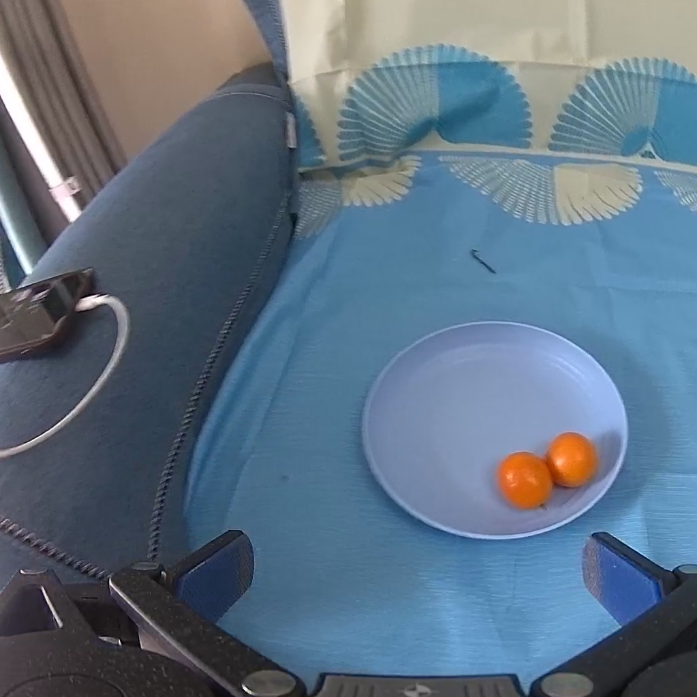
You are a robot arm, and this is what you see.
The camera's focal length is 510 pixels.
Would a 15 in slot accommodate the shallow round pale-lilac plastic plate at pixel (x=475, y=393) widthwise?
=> Yes.
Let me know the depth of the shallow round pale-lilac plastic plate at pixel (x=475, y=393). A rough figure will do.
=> About 0.40 m.
